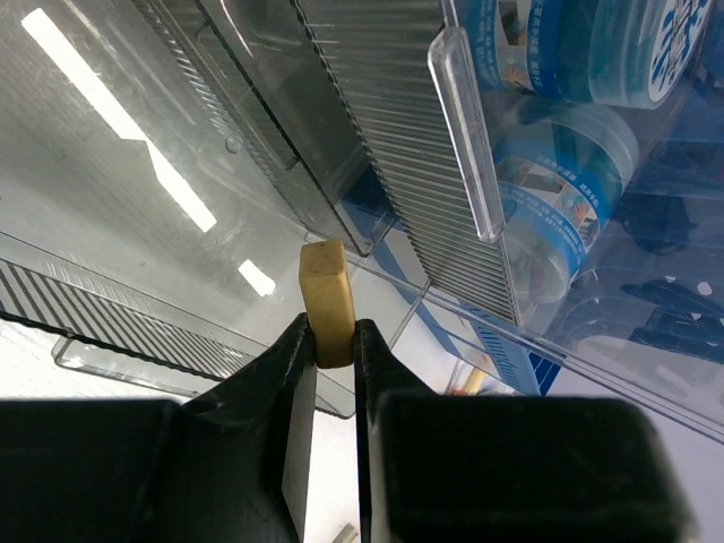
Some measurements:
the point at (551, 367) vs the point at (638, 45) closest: point at (638, 45)
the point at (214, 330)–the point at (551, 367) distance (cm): 35.4
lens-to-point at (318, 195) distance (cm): 29.2
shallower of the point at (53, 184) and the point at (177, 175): point at (53, 184)
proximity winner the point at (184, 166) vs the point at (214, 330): point at (184, 166)
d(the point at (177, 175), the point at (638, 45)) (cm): 20.1
